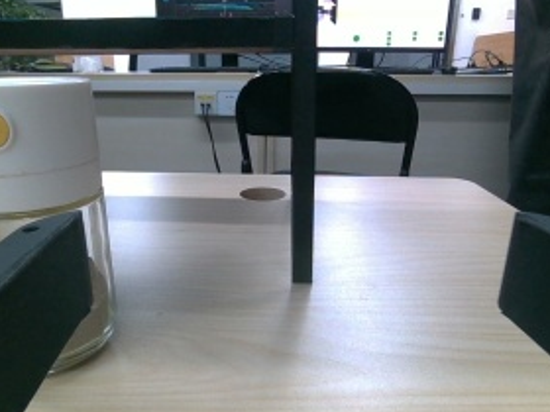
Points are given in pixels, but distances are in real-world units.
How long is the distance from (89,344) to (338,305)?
0.457ft

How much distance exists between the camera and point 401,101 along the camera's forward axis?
0.98 meters

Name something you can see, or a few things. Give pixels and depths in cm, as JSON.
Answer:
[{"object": "jar", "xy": [24, 206], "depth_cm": 17.0}]

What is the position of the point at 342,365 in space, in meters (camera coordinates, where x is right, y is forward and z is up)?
(0.032, 0.206, -0.076)

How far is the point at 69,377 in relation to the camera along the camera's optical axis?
191 millimetres

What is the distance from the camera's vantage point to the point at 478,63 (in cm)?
183.4

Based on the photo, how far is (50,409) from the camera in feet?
0.57

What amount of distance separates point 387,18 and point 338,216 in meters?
1.53

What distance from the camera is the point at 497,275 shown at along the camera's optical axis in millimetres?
297

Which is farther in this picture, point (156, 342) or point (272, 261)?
point (272, 261)

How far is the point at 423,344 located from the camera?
8.79 inches

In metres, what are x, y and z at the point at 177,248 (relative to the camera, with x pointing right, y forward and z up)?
(-0.077, 0.334, -0.033)

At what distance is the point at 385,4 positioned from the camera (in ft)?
5.50

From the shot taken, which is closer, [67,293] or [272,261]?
[67,293]

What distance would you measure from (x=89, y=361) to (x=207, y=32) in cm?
17.7

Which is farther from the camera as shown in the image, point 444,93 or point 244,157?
point 444,93

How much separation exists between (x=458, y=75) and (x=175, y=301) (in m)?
1.51

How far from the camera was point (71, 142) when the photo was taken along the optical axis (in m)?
0.17
